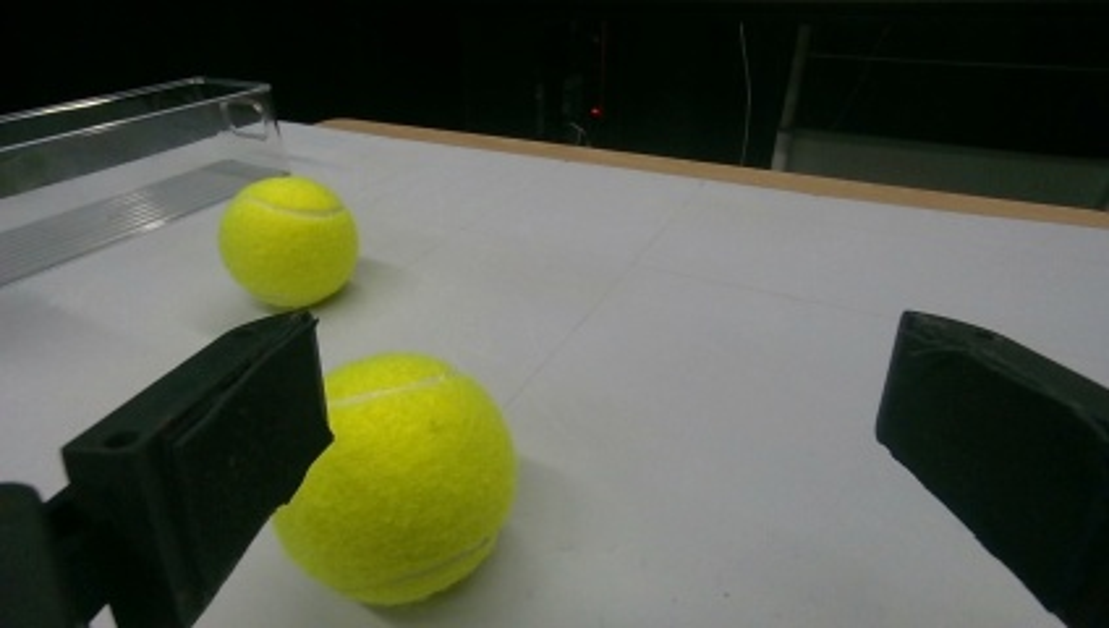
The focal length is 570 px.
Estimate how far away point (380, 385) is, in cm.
14.2
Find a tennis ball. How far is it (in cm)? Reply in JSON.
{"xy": [286, 228], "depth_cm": 26.4}
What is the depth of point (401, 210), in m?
0.40
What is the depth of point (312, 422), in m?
0.09
